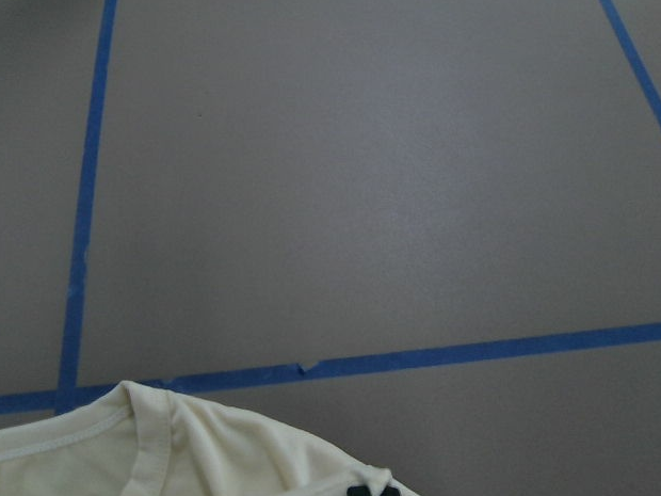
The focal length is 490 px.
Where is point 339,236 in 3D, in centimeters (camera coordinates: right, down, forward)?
(0.6, -0.7, 30.9)

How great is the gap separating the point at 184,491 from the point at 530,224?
0.250 m

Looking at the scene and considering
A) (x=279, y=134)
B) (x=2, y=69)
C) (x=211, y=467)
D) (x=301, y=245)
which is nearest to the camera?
(x=211, y=467)

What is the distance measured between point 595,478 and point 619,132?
0.228 meters

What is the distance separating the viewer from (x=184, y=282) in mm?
296

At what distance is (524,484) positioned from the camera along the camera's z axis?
247mm

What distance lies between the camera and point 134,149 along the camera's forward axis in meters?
0.338

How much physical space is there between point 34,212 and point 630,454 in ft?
1.229

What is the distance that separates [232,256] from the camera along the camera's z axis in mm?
303

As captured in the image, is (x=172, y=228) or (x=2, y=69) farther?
(x=2, y=69)

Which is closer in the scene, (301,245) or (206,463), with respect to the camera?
(206,463)

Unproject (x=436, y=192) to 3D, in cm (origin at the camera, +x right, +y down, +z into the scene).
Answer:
(6.9, -3.6, 32.2)

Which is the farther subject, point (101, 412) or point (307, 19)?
point (307, 19)

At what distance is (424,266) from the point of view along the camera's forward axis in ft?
0.983

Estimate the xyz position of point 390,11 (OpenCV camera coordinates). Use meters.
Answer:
(0.048, -0.190, 0.396)

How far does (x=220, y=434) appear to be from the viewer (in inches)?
10.05

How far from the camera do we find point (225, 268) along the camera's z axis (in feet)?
0.984

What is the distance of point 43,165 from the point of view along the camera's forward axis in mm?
333

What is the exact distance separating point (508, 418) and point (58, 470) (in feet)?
0.768

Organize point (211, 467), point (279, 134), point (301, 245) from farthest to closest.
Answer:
point (279, 134) → point (301, 245) → point (211, 467)

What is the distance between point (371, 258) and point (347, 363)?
0.216ft

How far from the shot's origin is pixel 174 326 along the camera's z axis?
284 mm
